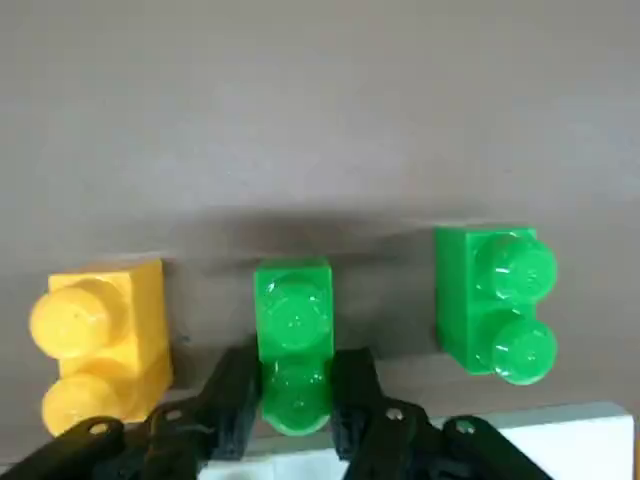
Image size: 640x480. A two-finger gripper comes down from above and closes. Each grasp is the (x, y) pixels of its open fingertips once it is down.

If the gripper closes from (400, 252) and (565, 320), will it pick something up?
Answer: Yes

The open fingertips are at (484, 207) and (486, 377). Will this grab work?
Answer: Yes

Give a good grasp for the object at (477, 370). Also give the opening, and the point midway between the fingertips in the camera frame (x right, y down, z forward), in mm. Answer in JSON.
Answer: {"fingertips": [[403, 273], [560, 318]], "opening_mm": 80, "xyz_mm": [74, 24, 177]}

